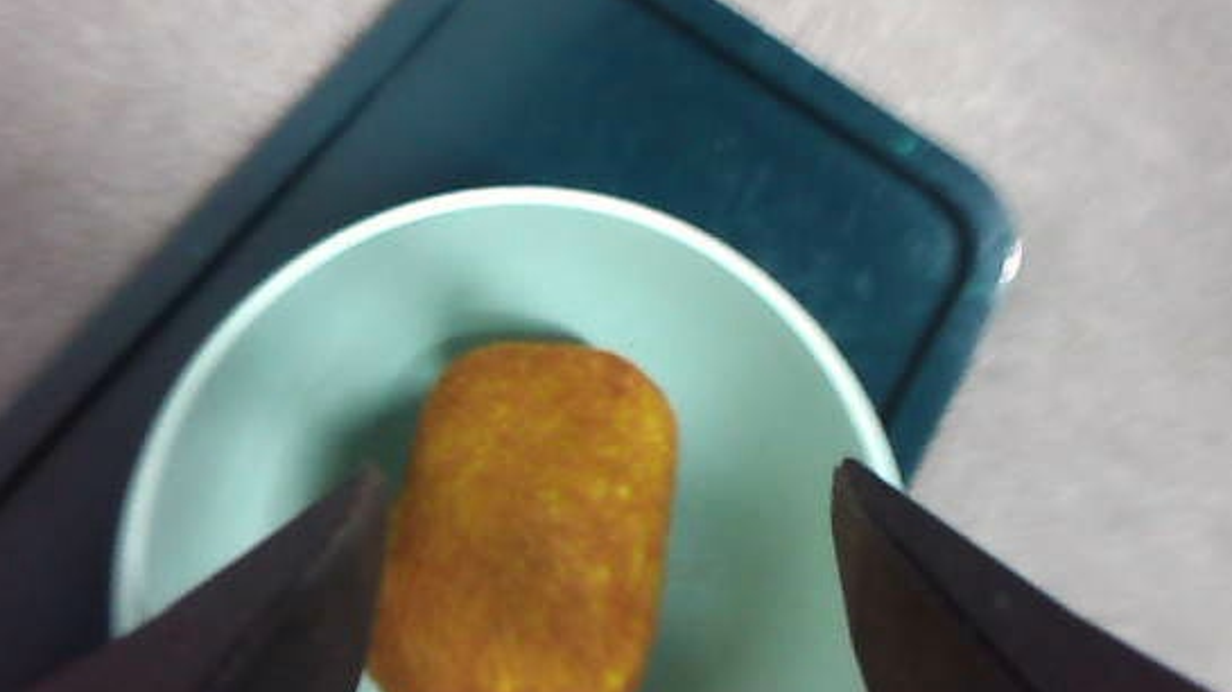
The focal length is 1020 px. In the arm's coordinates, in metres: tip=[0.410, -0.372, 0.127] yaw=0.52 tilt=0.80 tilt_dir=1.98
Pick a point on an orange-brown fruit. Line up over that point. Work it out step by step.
Orange-brown fruit: at (525, 541)
Where the gripper would land: (588, 558)
Error right in the picture ≈ -0.010 m
Error up in the picture ≈ 0.002 m
Picture right, in the arm's axes = (cos(yaw), sin(yaw)) = (cos(0.52), sin(0.52)) = (0.868, 0.497)
Picture up, in the arm's axes = (-sin(yaw), cos(yaw)) = (-0.497, 0.868)
Move = error right · picture right + error up · picture up = -0.010 · (0.868, 0.497) + 0.002 · (-0.497, 0.868) = (-0.010, -0.003) m
Goal = tip + move = (0.410, -0.372) + (-0.010, -0.003) = (0.400, -0.375) m
Length of the move = √((-0.010)² + (-0.003)²) = 0.010 m
Lined up before moving (within 0.02 m)? 0.010 < 0.02, so yes
